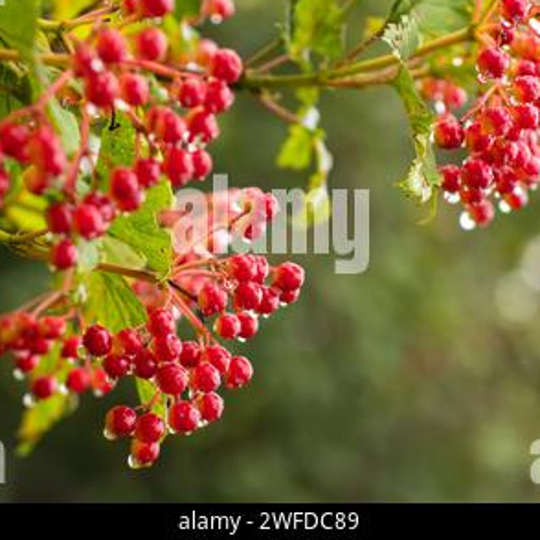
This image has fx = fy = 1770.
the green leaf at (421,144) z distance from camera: 18 inches
